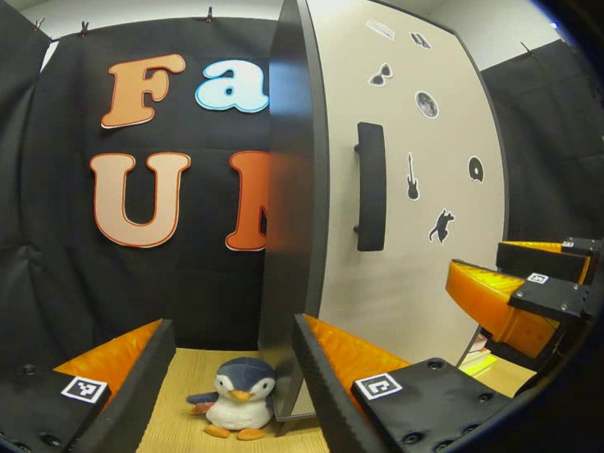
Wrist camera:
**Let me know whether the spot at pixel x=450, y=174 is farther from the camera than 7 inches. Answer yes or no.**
yes

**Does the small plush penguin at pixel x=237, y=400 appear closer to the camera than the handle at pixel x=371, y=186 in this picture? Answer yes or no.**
no

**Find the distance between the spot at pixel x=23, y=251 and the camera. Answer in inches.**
17.9 inches

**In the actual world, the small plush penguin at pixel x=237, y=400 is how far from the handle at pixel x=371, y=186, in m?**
0.407 meters

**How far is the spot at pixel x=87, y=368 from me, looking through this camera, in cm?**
6.5 centimeters

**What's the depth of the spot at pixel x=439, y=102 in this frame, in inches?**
12.3 inches

